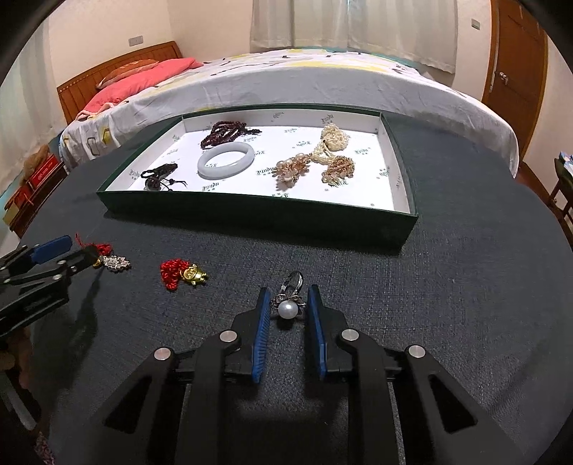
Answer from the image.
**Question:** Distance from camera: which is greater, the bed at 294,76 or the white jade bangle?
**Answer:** the bed

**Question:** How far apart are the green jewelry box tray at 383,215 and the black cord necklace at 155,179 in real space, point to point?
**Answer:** 24.3 centimeters

